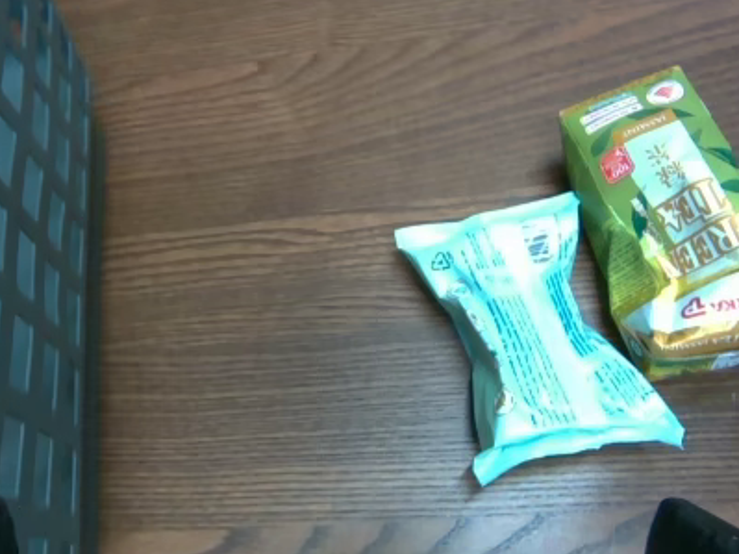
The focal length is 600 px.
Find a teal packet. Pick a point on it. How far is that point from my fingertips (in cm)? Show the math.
Where the fingertips would meet: pixel (313, 531), depth ≈ 9.5 cm
Teal packet: pixel (565, 401), depth ≈ 23.7 cm
Forward = object depth - fingertip depth = 23.7 - 9.5 = 14.2 cm
Right of the fingertips ≈ 9.9 cm
Down from the fingertips ≈ -0.1 cm
Total distance = sqrt(forward^2 + right^2 + down^2) = sqrt(14.2^2 + 9.9^2 + (-0.1)^2) = 17.3 cm
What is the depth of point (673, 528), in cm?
8.1
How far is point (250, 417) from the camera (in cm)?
29.3
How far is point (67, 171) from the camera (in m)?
0.29
